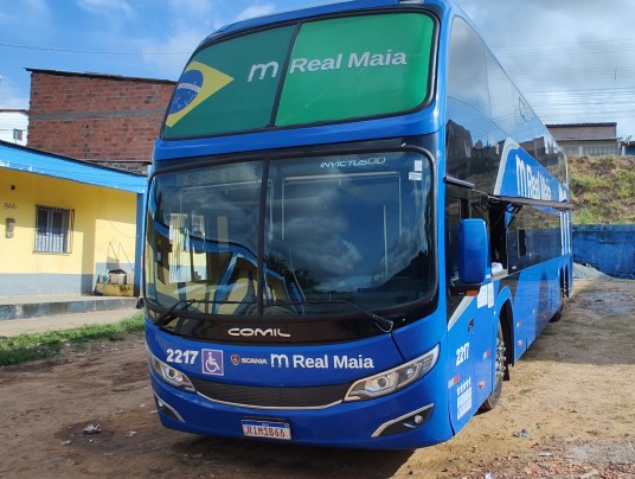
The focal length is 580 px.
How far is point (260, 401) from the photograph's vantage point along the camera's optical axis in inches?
161

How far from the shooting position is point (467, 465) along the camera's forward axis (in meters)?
4.51

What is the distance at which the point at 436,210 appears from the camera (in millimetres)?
3933

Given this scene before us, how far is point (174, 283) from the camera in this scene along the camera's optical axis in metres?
4.55

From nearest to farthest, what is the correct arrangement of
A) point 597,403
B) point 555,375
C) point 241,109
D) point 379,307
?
point 379,307
point 241,109
point 597,403
point 555,375

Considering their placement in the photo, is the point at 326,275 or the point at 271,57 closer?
the point at 326,275

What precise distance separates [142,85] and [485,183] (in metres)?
21.5

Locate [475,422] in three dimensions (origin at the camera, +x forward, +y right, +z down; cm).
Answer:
(556, 154, 178)

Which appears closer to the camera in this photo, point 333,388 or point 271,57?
point 333,388

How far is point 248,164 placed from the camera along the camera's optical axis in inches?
171

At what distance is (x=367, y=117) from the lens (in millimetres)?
4156

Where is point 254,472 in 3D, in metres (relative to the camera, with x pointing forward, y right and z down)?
(4.53, -0.49, 1.82)

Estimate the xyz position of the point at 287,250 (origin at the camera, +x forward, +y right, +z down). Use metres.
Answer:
(4.14, -0.21, 0.08)

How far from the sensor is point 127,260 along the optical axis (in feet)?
61.7

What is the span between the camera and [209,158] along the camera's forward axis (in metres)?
4.56

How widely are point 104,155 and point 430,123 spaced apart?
22793 millimetres

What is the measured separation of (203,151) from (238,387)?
6.04 feet

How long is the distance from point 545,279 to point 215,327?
21.4 feet

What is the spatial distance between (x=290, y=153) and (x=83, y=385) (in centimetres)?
513

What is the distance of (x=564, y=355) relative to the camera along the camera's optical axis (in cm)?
876

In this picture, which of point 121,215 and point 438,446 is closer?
point 438,446

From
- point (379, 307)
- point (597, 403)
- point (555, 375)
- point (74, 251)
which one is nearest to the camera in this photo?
point (379, 307)

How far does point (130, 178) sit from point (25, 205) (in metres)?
2.79
